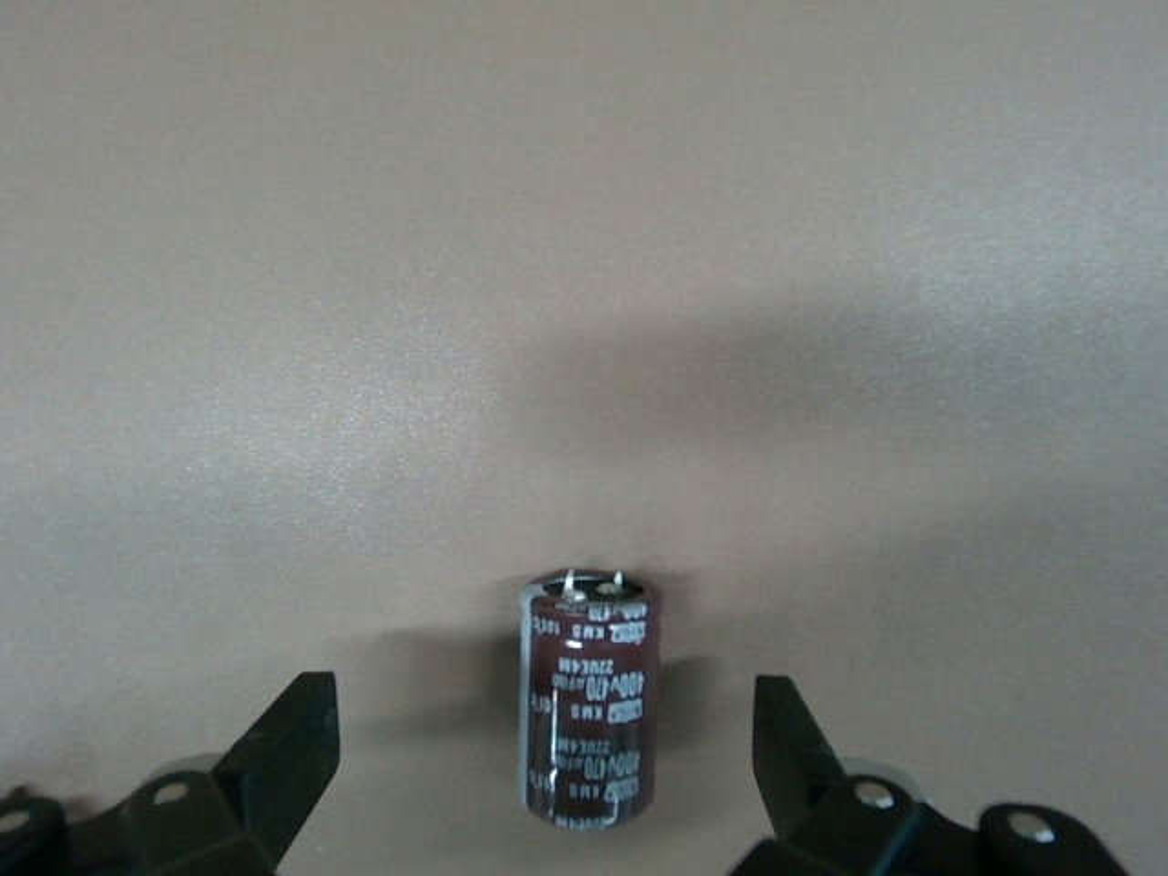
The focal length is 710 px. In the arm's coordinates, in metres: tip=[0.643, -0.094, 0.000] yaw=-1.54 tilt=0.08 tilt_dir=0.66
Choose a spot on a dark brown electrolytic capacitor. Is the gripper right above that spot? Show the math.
Dark brown electrolytic capacitor: at (588, 705)
Going straight down, the gripper lands at: (545, 713)
Offset right in the picture ~ 0.011 m
Offset up in the picture ~ 0.012 m
Picture right, in the arm's axes = (cos(yaw), sin(yaw)) = (cos(-1.54), sin(-1.54)) = (0.031, -1.000)
Picture up, in the arm's axes = (-sin(yaw), cos(yaw)) = (1.000, 0.031)
Move = offset right * picture right + offset up * picture up = 0.011 * (0.031, -1.000) + 0.012 * (1.000, 0.031) = (0.012, -0.011) m
Target = tip + move = (0.643, -0.094) + (0.012, -0.011) = (0.655, -0.105) m
Length of the move = sqrt(0.012**2 + (-0.011)**2) = 0.016 m
Lined up (within 0.02 m)? 0.016 < 0.02, so yes
